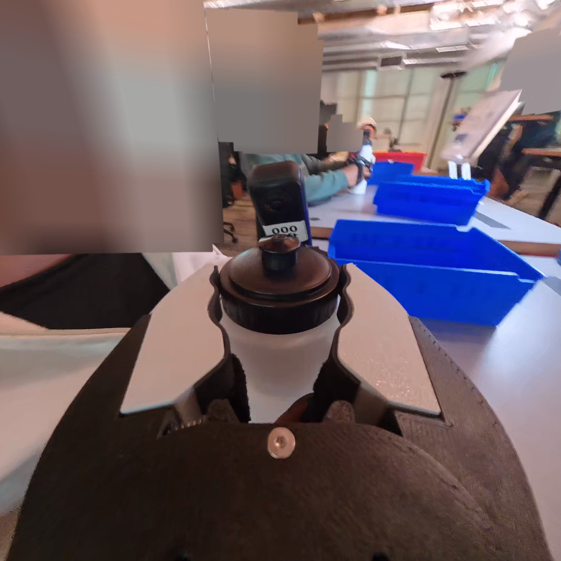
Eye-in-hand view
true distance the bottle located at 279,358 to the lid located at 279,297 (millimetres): 190
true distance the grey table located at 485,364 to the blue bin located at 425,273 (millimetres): 143
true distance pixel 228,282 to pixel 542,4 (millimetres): 6419
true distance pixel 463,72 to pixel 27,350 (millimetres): 6780
